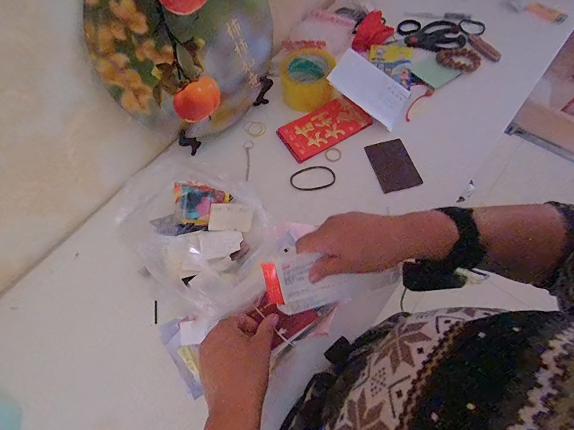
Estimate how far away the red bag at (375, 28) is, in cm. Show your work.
Edges: (351, 46), (385, 20)
True span ~ 9.3 cm
Span in the image = sqrt((385 - 351)**2 + (46 - 20)**2) = 43 px
Focal length ~ 300 px
Depth = focal length * true span / span in the image = 300 * 9.3 / 43 = 64.9 cm
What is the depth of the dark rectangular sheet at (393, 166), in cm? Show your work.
Edges: (383, 141), (405, 189)
True span ~ 9.3 cm
Span in the image = sqrt((405 - 383)**2 + (189 - 141)**2) = 53 px
Depth = focal length * true span / span in the image = 300 * 9.3 / 53 = 52.6 cm
